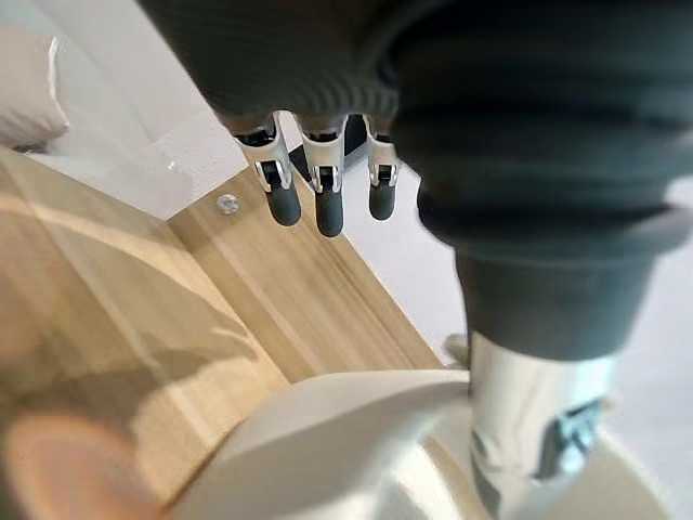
Input: Find out if the point at (62,312) is farther than 0.03 metres from the camera
A: Yes
B: No
Output: A
Input: Can you tell me whether the point at (244,78) or the point at (24,57) is closer to the camera?
A: the point at (24,57)
B: the point at (244,78)
Output: B
Input: Tell me whether the point at (56,141) is closer to the camera than the point at (382,427).
A: Yes
B: No
Output: B
Input: In this picture, how far from the camera is the point at (389,124)?
A: 0.116 metres
B: 0.061 metres
C: 0.032 metres
D: 0.219 metres
Output: B
Input: How far into the scene is the point at (107,316), counting from the camera?
A: 0.264 metres
B: 0.128 metres
C: 0.062 metres
Output: C
